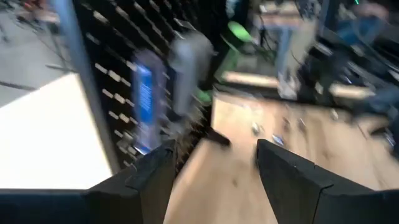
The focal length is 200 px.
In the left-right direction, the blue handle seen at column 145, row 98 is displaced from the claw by 5.7 cm left.
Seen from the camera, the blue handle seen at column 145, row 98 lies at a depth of 17.0 cm.
